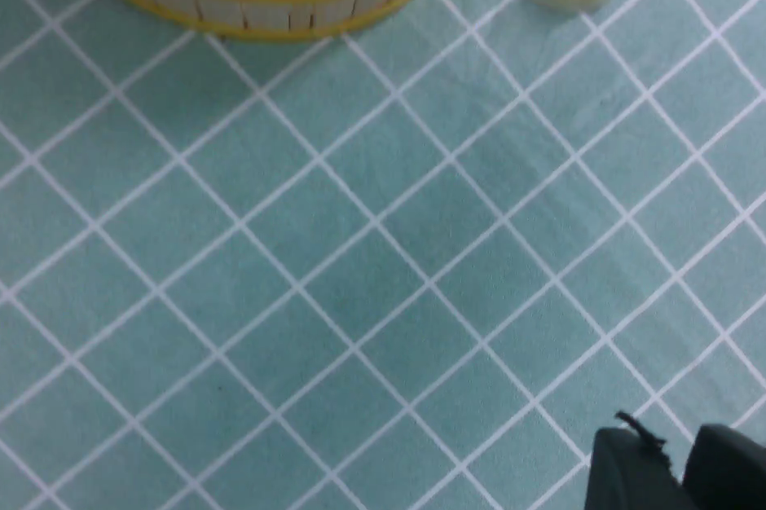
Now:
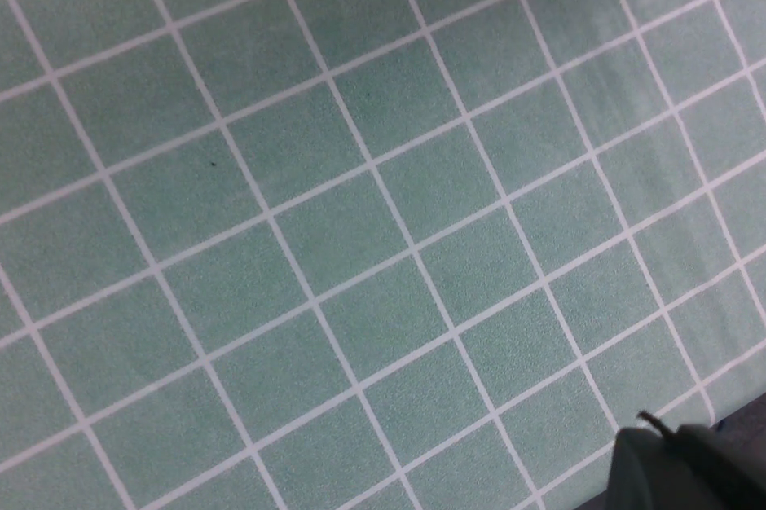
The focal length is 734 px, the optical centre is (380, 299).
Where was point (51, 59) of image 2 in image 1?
[76, 344]
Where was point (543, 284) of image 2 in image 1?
[535, 404]
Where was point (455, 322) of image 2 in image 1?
[460, 457]
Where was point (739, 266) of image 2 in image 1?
[724, 338]
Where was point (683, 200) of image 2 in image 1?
[654, 294]
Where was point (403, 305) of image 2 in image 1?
[411, 458]
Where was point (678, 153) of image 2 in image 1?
[641, 251]
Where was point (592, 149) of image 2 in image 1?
[555, 273]
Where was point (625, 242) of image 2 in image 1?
[605, 347]
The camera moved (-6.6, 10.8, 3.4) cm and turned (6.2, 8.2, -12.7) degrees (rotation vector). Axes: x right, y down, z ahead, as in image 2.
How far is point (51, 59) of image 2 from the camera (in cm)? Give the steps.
In image 1: (76, 344)
Lens distortion: small
Without the rotation = (76, 344) rotated by (-6.2, -8.2, 12.7) degrees = (-70, 344)
Parallax in y = 344 - 59 = 285 px
Pixels from centre = 344 - 299 = 45 px
Depth = (focal length * move down - pixels from centre * move ahead) / parallax = (734 * 10.8 - 45 * 3.4) / 285 = (7927.2 - 153) / 285 = 7774.2 / 285 = 27.3 cm
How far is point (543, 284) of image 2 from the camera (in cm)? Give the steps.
In image 1: (535, 404)
Lens distortion: small
Without the rotation = (535, 404) rotated by (-6.2, -8.2, 12.7) degrees = (395, 504)
Parallax in y = 504 - 284 = 220 px
Pixels from centre = 504 - 299 = 205 px
Depth = (focal length * move down - pixels from centre * move ahead) / parallax = (734 * 10.8 - 205 * 3.4) / 220 = (7927.2 - 697) / 220 = 7230.2 / 220 = 32.9 cm
